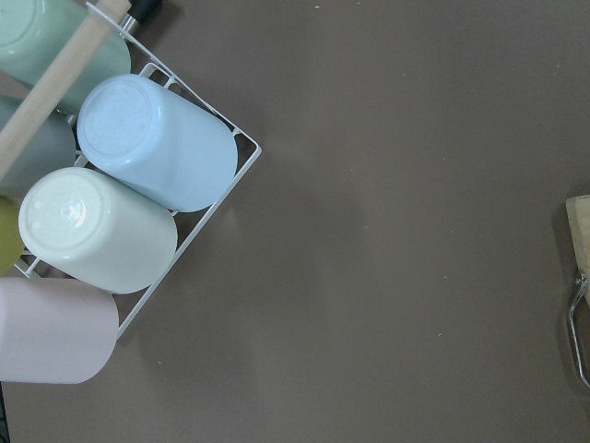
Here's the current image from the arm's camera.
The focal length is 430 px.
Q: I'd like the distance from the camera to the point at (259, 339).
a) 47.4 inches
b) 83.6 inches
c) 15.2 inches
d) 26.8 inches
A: c
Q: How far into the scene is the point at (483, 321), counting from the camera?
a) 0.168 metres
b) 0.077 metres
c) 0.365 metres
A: c
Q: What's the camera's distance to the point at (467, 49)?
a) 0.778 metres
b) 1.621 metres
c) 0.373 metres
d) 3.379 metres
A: c
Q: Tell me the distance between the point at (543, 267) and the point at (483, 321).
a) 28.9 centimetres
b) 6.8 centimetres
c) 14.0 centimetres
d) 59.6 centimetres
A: b
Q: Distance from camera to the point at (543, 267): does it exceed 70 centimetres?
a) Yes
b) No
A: b
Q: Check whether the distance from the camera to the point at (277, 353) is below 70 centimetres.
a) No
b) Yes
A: b
